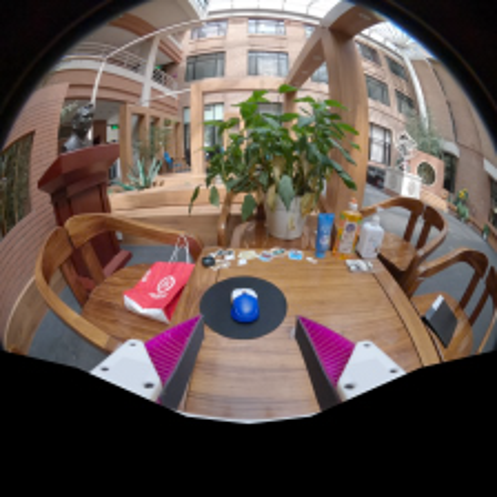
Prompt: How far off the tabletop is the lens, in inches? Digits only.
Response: 13.8

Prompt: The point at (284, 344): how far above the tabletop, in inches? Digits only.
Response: 0.0

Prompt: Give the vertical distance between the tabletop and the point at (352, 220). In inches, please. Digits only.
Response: 6.1

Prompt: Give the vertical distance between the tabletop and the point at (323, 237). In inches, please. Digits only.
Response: 3.1

